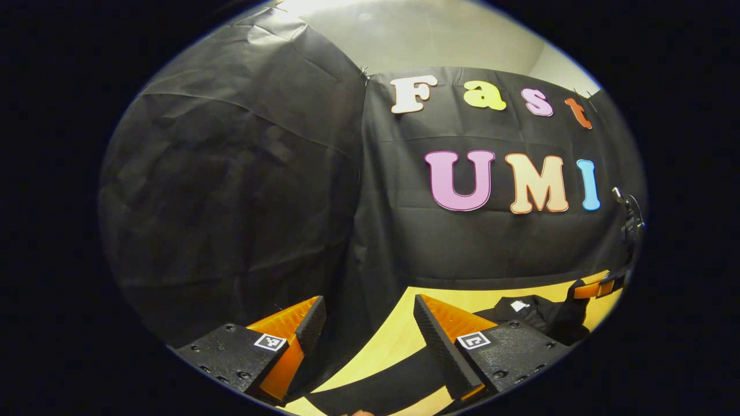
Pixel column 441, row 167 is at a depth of 74.9 centimetres.
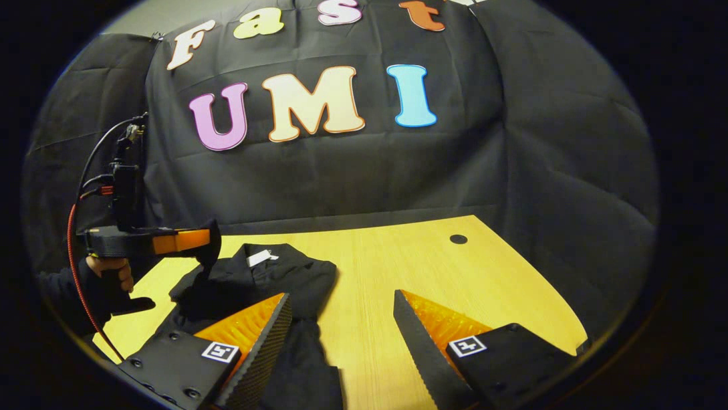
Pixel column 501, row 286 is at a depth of 37.9 centimetres.
